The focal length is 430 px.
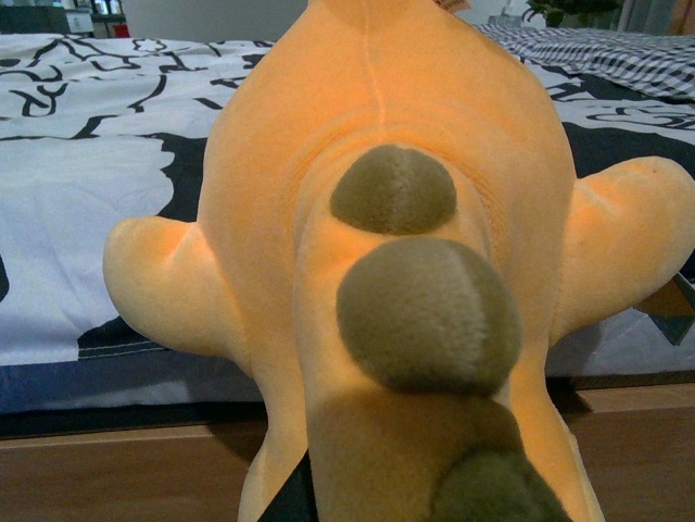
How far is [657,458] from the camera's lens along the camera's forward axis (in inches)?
10.80

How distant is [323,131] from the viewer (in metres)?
0.102

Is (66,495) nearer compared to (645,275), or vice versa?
(645,275)

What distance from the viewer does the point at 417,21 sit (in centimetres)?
11.7

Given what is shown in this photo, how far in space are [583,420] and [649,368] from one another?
0.052 m

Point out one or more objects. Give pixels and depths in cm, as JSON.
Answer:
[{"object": "orange-yellow plush animal", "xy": [380, 218], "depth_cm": 6.8}]

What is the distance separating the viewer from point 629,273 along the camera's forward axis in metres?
0.124

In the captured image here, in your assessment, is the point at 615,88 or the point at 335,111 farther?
the point at 615,88

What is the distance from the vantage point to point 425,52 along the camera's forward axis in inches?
4.45

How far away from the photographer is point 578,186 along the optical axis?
128mm

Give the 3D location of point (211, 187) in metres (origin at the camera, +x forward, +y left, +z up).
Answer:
(0.116, 0.036, 0.021)

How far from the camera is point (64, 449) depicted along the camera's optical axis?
0.237 metres

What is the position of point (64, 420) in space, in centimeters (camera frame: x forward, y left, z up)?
(23.8, 15.7, -8.6)

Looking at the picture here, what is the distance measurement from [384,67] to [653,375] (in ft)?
0.875

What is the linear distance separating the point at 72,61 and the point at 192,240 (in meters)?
0.828

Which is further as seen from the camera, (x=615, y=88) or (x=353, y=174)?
(x=615, y=88)

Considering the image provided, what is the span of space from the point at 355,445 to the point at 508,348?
0.082 ft

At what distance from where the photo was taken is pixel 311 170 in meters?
0.099
